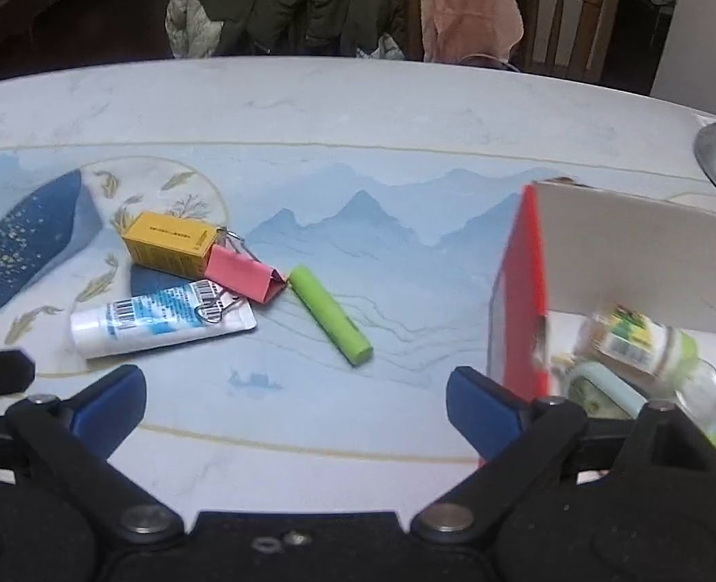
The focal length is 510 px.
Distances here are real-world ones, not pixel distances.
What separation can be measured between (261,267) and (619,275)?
247 mm

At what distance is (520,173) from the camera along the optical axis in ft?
1.500

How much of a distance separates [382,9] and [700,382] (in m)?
1.092

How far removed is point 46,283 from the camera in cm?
36.6

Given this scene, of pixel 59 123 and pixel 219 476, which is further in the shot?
pixel 59 123

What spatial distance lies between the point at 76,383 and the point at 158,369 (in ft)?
0.204

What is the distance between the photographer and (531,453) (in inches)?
3.11

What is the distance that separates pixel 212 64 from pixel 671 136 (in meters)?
0.584

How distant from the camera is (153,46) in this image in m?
2.359

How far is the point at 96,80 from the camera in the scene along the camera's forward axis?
576 mm

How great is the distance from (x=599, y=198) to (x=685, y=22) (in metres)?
0.968

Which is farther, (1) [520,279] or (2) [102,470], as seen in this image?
(1) [520,279]

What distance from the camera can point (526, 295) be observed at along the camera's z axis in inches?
9.88

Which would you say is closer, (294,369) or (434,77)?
(294,369)

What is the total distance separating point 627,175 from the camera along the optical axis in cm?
46.2

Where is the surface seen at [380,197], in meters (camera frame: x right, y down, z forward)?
(0.020, -0.079, 0.431)

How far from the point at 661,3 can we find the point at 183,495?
358.4 centimetres

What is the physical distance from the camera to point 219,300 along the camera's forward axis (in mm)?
344

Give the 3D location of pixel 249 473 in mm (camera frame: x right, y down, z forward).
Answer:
(-62, 109, 284)

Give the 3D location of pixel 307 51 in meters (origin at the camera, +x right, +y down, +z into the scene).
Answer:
(-0.123, -0.631, 1.239)

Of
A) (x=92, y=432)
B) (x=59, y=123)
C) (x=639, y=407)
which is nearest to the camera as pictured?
(x=92, y=432)

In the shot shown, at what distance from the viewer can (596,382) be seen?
0.921ft

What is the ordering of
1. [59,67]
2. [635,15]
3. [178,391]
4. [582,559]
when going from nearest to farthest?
[582,559] → [178,391] → [59,67] → [635,15]
